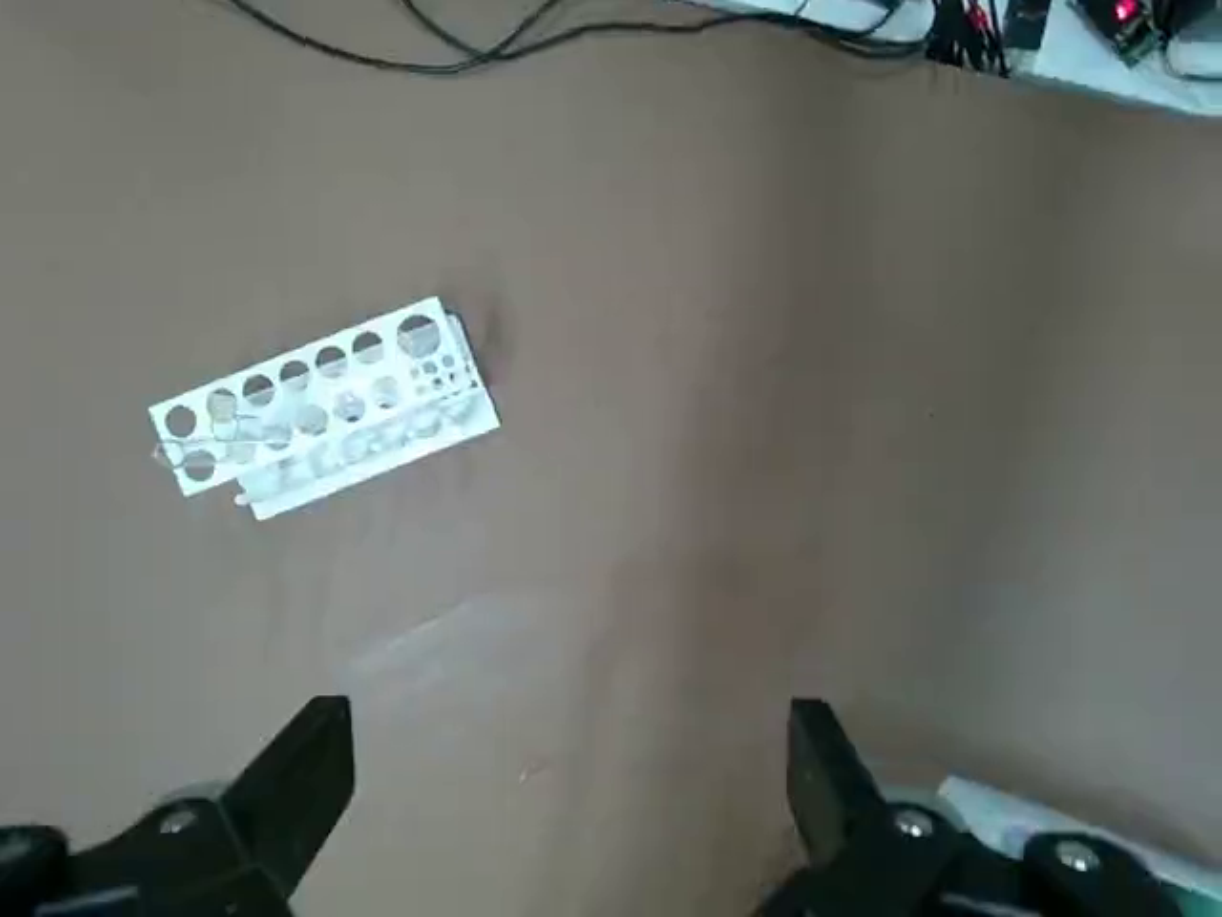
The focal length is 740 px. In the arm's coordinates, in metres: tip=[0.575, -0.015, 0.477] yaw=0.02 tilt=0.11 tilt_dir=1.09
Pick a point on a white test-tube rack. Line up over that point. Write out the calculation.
White test-tube rack: at (316, 405)
Spot straight below the gripper: (584, 511)
Offset right in the picture ≈ -0.189 m
Offset up in the picture ≈ 0.085 m
Picture right, in the arm's axes = (cos(yaw), sin(yaw)) = (cos(0.02), sin(0.02)) = (1.000, 0.020)
Picture up, in the arm's axes = (-sin(yaw), cos(yaw)) = (-0.020, 1.000)
Move = offset right × picture right + offset up × picture up = -0.189 × (1.000, 0.020) + 0.085 × (-0.020, 1.000) = (-0.191, 0.081) m
New position = tip + move = (0.575, -0.015) + (-0.191, 0.081) = (0.384, 0.066) m
Length of the move = √((-0.191)² + 0.081²) = 0.207 m
Lined up before moving (within 0.02 m)? 0.207 ≥ 0.02, so no
